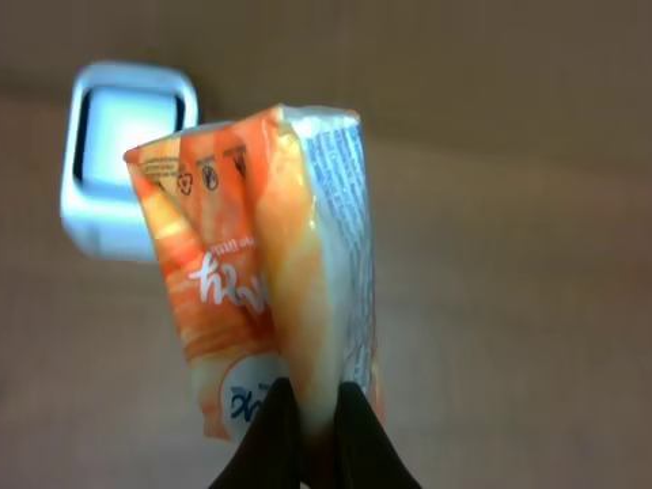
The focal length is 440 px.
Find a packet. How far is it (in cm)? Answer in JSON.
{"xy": [222, 223], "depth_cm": 9.2}
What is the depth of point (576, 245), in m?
0.402
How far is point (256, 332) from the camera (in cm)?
9.6
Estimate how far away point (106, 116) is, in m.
0.306
